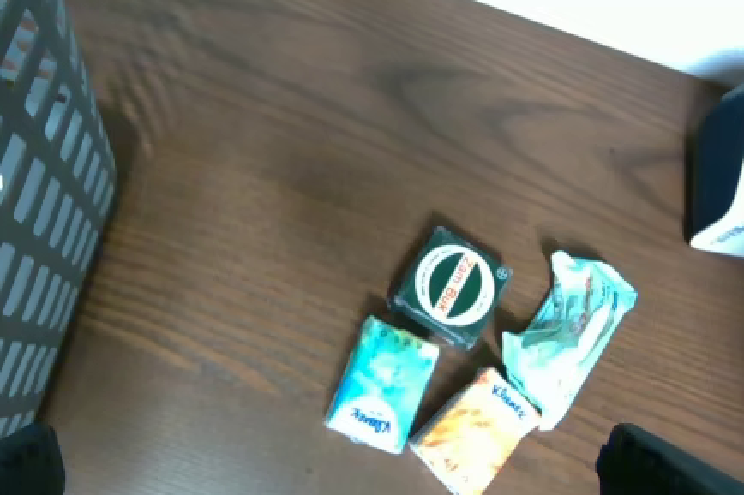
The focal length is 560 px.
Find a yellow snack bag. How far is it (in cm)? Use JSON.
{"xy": [468, 439], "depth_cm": 35.2}
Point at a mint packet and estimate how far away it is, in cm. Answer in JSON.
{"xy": [393, 360], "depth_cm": 35.7}
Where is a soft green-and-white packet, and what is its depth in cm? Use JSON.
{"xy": [549, 355], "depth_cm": 36.2}
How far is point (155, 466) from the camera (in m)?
0.357
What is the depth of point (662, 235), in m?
0.432
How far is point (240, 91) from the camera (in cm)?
42.3
